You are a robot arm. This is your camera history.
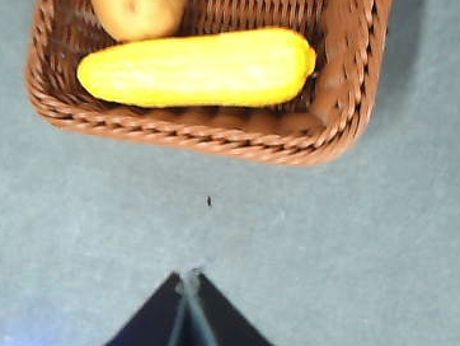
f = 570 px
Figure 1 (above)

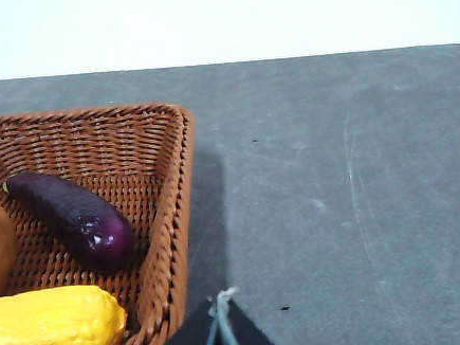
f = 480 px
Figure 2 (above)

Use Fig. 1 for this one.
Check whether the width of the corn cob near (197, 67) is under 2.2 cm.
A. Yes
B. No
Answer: B.
